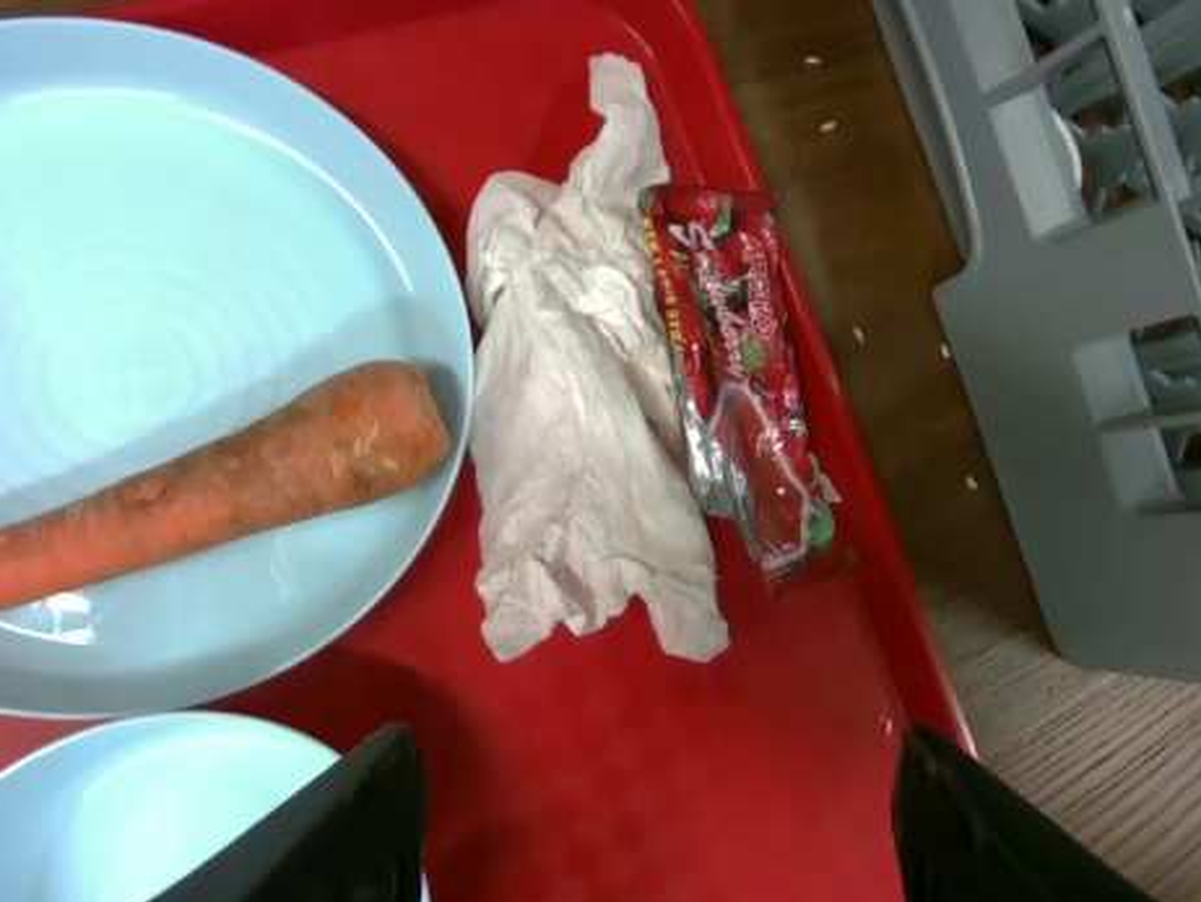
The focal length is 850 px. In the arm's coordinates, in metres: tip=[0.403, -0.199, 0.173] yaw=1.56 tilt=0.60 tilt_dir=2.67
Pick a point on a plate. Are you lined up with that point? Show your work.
Plate: pixel (136, 243)
Spot straight below the gripper: (511, 630)
Offset right in the picture ≈ -0.105 m
Offset up in the picture ≈ 0.109 m
Picture right, in the arm's axes = (cos(yaw), sin(yaw)) = (cos(1.56), sin(1.56)) = (0.011, 1.000)
Picture up, in the arm's axes = (-sin(yaw), cos(yaw)) = (-1.000, 0.011)
Move = offset right × picture right + offset up × picture up = -0.105 × (0.011, 1.000) + 0.109 × (-1.000, 0.011) = (-0.110, -0.104) m
Target = tip + move = (0.403, -0.199) + (-0.110, -0.104) = (0.293, -0.303) m
Length of the move = √((-0.110)² + (-0.104)²) = 0.151 m
Lined up (within 0.02 m)? 0.151 ≥ 0.02, so no
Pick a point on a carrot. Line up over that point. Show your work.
Carrot: pixel (349, 443)
Spot straight below the gripper: (511, 630)
Offset right in the picture ≈ -0.044 m
Offset up in the picture ≈ 0.051 m
Picture right, in the arm's axes = (cos(yaw), sin(yaw)) = (cos(1.56), sin(1.56)) = (0.011, 1.000)
Picture up, in the arm's axes = (-sin(yaw), cos(yaw)) = (-1.000, 0.011)
Move = offset right × picture right + offset up × picture up = -0.044 × (0.011, 1.000) + 0.051 × (-1.000, 0.011) = (-0.051, -0.043) m
Target = tip + move = (0.403, -0.199) + (-0.051, -0.043) = (0.352, -0.242) m
Length of the move = √((-0.051)² + (-0.043)²) = 0.067 m
Lined up to begin with (within 0.02 m)? 0.067 ≥ 0.02, so no
